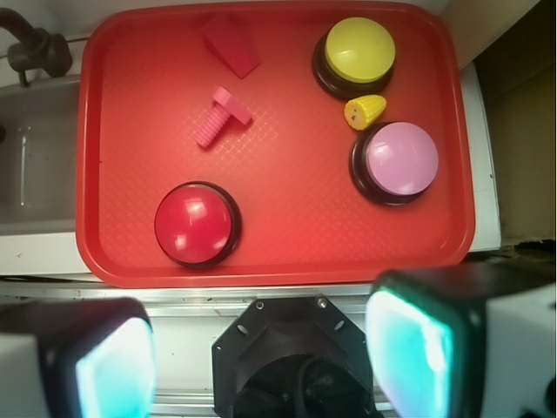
In this image, which is closer: the red-topped button at pixel (197, 222) or the red wedge block at pixel (230, 43)? Use a full sentence.
In the depth comparison of the red-topped button at pixel (197, 222) and the red wedge block at pixel (230, 43), the closer one is the red-topped button.
Camera-to-pink button at pixel (399, 160) range? Use a full sentence.
The depth of the pink button at pixel (399, 160) is 27.1cm.
Would the red-topped button at pixel (197, 222) make it through a 18cm-wide passage? Return a boolean.
True
how far away is the pink button at pixel (399, 160) from the red tray at pixel (286, 235)
Use a full sentence.
A string stretched from the red tray at pixel (286, 235) to the pink button at pixel (399, 160) would measure 13.1cm.
